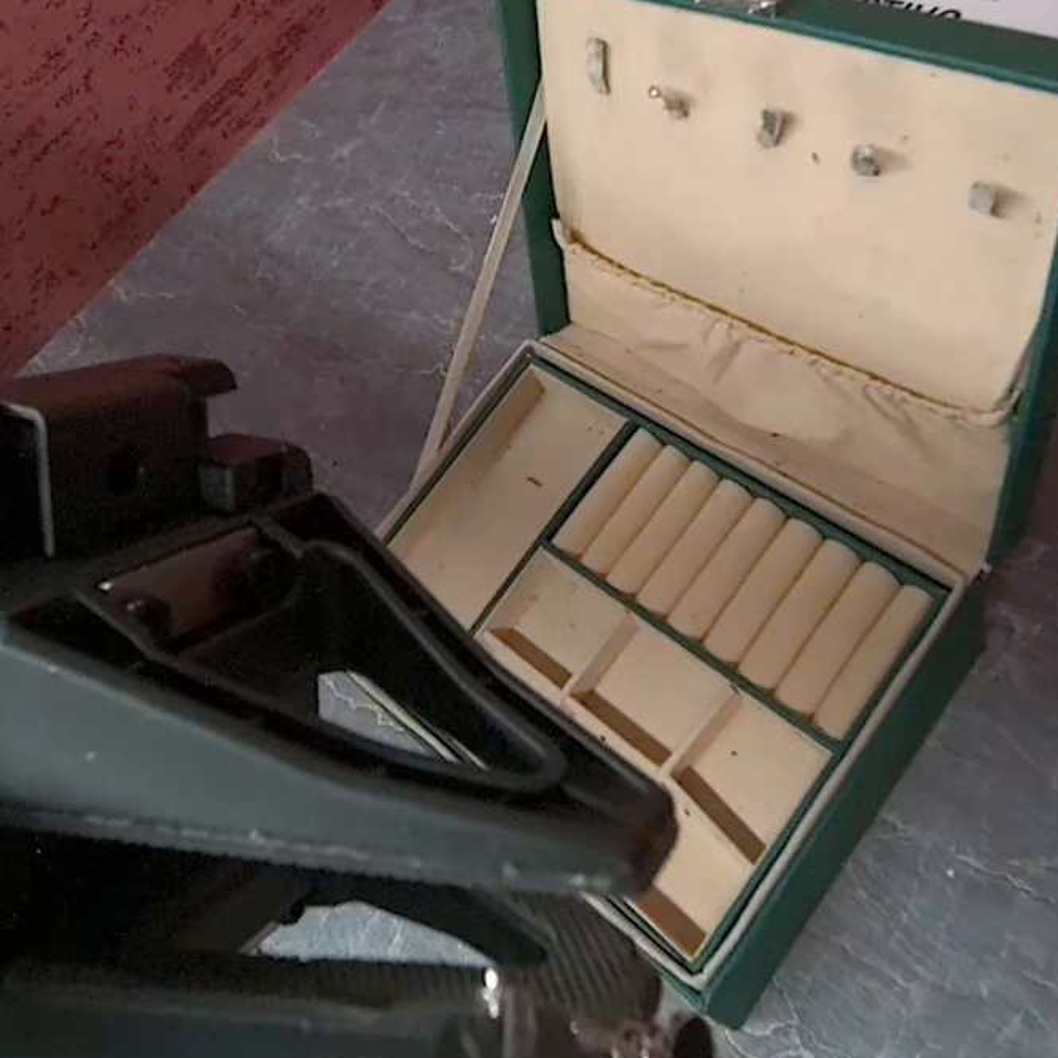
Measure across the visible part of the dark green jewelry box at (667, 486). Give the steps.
Physical size ≈ 24.7 cm
Opposite edges: (429, 439), (1004, 553)
Apparent size = √((1004 - 429)² + (553 - 439)²) = 586 px
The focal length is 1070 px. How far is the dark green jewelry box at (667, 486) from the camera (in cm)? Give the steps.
Depth = focal length · physical size / apparent size = 1070 · 24.7 / 586 = 45.1 cm
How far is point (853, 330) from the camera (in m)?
0.396
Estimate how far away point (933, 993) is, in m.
0.379
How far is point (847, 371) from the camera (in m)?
0.403
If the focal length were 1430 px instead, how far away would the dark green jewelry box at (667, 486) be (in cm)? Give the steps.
Depth = focal length · physical size / apparent size = 1430 · 24.7 / 586 = 60.3 cm
